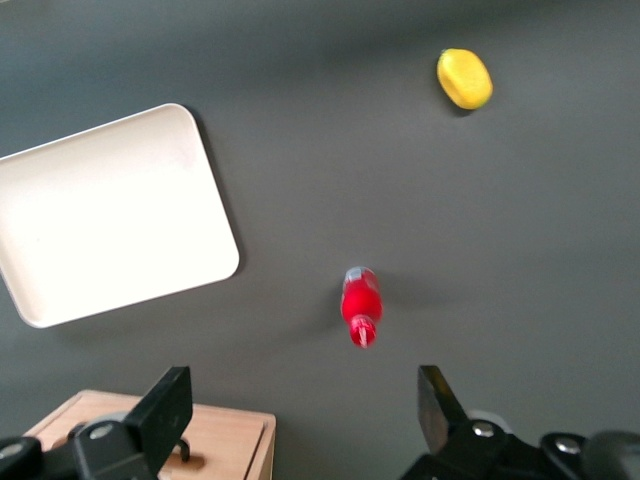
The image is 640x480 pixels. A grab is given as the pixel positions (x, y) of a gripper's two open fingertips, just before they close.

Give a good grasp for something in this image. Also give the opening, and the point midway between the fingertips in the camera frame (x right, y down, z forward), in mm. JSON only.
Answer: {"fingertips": [[460, 115], [462, 47]], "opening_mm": 88, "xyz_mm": [184, -213, 514]}

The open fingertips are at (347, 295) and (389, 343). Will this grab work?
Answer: Yes

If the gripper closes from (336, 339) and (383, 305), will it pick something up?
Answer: Yes

